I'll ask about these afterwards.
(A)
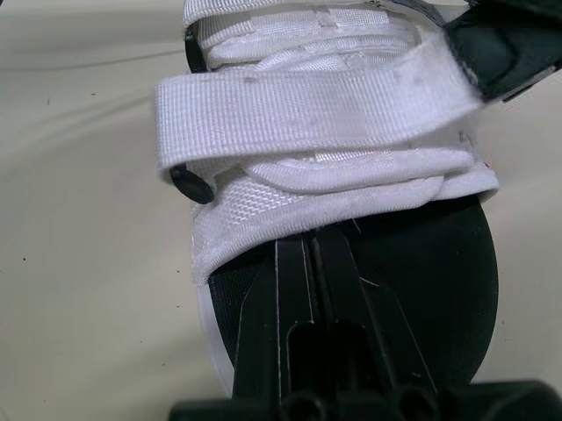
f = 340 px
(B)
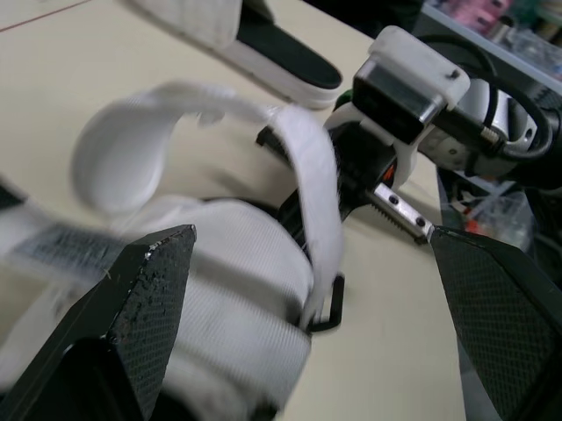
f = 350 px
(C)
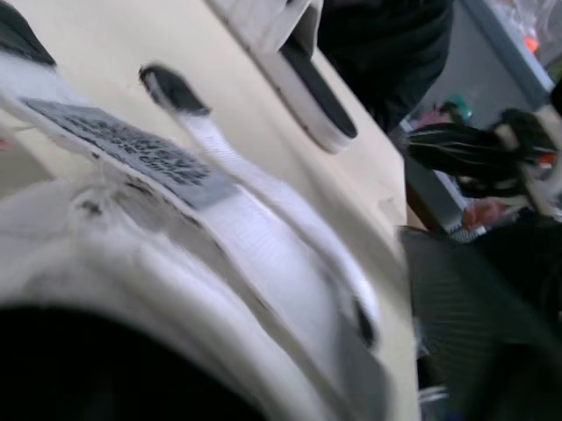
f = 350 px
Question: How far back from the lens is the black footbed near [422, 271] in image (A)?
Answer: 0.10 metres.

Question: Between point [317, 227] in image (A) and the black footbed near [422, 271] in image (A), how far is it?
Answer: 0.04 metres.

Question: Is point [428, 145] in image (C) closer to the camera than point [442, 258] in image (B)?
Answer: No.

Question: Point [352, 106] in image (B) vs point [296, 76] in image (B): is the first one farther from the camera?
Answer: No.

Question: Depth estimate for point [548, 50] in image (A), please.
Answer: 0.07 metres.

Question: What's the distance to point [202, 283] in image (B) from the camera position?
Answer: 0.12 metres.

